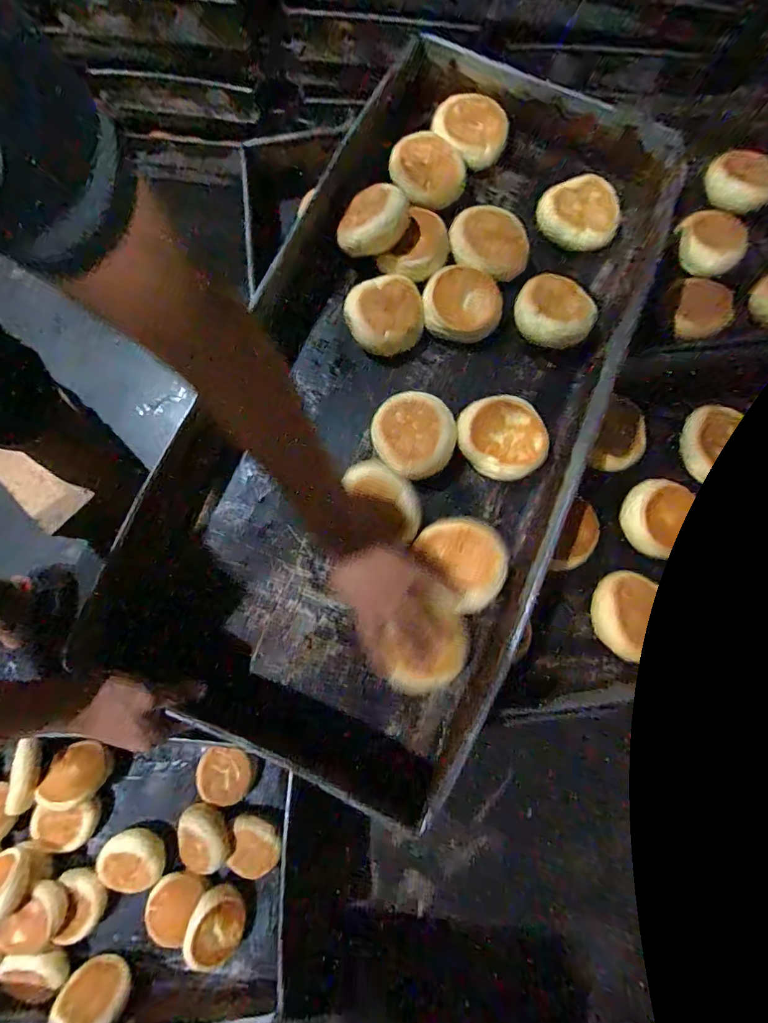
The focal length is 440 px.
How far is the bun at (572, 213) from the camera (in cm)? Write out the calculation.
Edge pixels: (534, 213), (620, 212)
Physical size: about 10.3 cm
Apparent size = sqrt((620 - 534)^2 + (213 - 212)^2) = 86 px
Depth = focal length * physical size / apparent size = 440 * 10.3 / 86 = 52.7 cm
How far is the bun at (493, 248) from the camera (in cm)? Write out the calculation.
Edge pixels: (449, 244), (529, 244)
Physical size: about 9.3 cm
Apparent size = 529 - 449 = 80 px
Depth = focal length * physical size / apparent size = 440 * 9.3 / 80 = 51.2 cm
